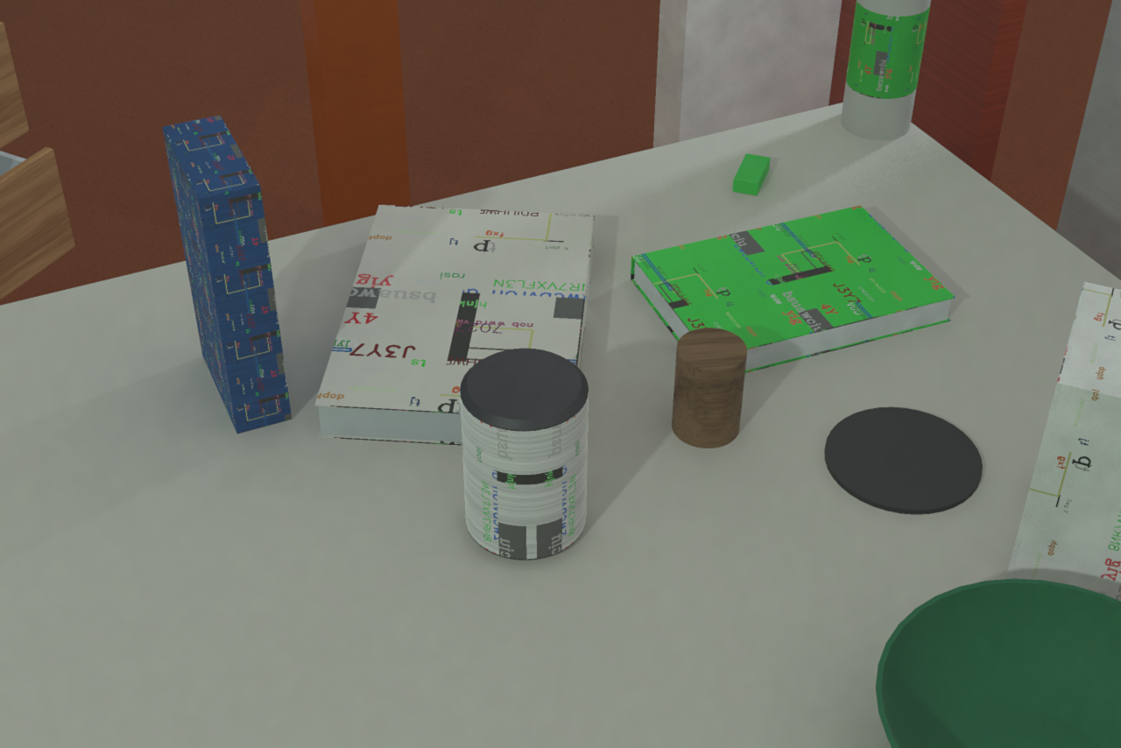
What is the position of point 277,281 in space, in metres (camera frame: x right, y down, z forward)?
(-0.212, -0.069, 1.152)

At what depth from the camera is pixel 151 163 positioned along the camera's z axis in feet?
9.428

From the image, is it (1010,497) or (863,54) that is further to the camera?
(863,54)

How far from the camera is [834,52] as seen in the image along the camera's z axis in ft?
7.814

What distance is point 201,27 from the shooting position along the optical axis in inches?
130.84

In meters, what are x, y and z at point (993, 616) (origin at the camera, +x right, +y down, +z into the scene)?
(0.238, 0.133, 0.843)

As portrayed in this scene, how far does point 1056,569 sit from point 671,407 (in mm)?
273

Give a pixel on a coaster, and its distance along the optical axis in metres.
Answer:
[903,461], 0.990 metres

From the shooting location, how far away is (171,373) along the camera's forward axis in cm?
106.4

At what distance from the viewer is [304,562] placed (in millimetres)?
921

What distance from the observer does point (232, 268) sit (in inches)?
36.92

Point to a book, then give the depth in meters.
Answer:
(794,286), 1.112 meters

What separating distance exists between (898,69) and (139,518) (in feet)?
2.365

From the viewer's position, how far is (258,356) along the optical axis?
98.4 centimetres

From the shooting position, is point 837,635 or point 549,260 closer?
point 837,635

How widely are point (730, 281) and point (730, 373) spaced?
0.163 m

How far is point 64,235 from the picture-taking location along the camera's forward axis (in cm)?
201.0

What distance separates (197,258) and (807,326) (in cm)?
41.7

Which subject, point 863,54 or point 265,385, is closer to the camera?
point 265,385
